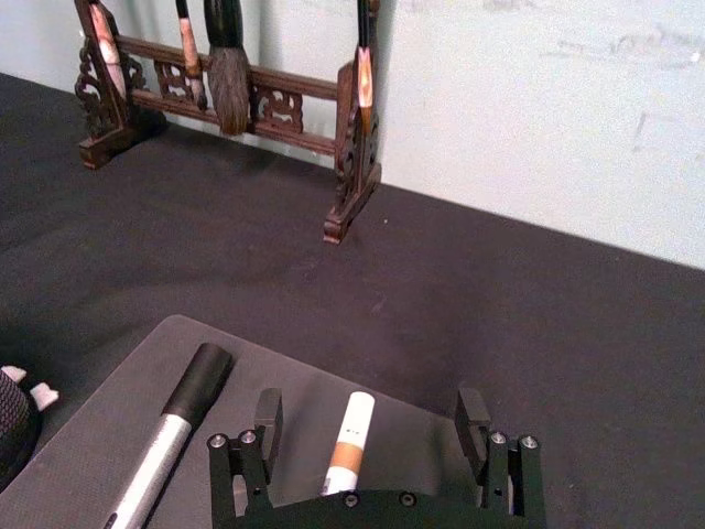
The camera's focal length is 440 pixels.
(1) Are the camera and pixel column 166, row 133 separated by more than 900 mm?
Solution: nope
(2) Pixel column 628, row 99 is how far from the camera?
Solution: It's roughly 286 mm from the lens.
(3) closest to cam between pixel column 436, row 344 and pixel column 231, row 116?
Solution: Pixel column 436, row 344, by the look of it.
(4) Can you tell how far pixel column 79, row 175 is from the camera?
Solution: Looks like 399 mm.
